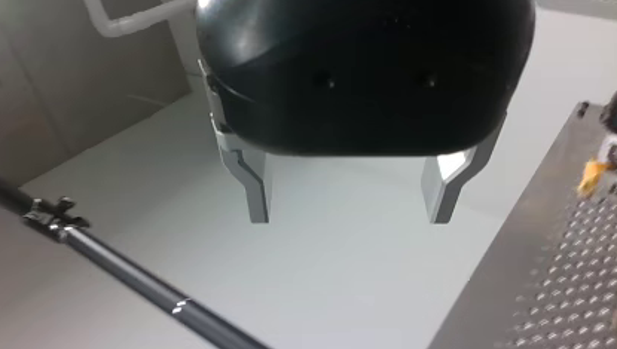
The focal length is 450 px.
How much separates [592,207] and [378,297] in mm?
870

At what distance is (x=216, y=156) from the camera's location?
2073 millimetres

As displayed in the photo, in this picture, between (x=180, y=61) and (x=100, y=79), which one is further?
(x=180, y=61)

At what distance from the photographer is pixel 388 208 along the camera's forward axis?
160.3 cm

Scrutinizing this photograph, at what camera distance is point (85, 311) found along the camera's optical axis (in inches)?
57.34

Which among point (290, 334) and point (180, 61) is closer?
point (290, 334)

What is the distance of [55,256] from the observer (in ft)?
5.593

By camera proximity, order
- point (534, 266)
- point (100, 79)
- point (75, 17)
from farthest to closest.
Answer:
point (100, 79), point (75, 17), point (534, 266)

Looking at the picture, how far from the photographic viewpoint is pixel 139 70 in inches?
94.61

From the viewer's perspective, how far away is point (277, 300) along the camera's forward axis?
1.355 m

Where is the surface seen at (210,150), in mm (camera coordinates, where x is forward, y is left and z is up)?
(2126, 459, 111)

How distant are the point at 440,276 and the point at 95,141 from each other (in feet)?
6.159

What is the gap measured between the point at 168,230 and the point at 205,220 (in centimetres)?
14.2

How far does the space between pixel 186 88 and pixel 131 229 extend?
1155 millimetres

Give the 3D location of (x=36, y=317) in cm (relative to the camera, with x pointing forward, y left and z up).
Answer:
(147.5, 88.7, -46.6)

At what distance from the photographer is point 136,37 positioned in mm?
2331

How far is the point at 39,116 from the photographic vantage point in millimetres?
2137

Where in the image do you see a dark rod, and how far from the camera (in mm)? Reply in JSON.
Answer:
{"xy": [144, 282], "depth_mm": 540}
